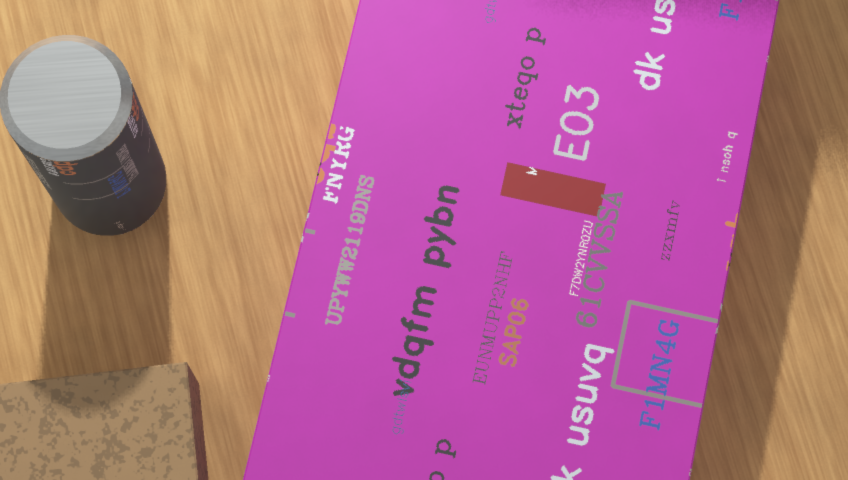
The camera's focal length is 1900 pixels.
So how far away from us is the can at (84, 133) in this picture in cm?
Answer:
Approximately 75.2 cm
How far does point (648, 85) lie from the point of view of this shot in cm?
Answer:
Approximately 84.4 cm
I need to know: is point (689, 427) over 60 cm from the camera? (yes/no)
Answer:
Yes
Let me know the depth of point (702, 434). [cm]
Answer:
Approximately 86.4 cm
